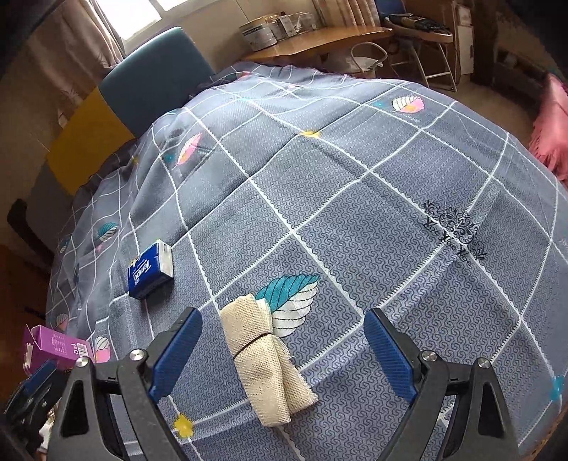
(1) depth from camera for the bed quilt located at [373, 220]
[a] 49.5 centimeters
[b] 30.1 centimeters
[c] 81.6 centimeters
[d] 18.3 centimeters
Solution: d
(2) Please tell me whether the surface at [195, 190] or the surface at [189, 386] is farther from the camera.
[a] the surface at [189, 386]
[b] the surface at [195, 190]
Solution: b
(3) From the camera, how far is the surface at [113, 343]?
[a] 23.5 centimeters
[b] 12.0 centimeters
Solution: a
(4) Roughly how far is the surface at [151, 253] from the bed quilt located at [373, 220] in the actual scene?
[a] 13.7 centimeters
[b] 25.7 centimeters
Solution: b
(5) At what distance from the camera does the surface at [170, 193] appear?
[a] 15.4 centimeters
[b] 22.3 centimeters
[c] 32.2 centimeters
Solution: c
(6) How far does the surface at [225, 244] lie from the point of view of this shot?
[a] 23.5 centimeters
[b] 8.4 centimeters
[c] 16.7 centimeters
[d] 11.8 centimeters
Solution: a
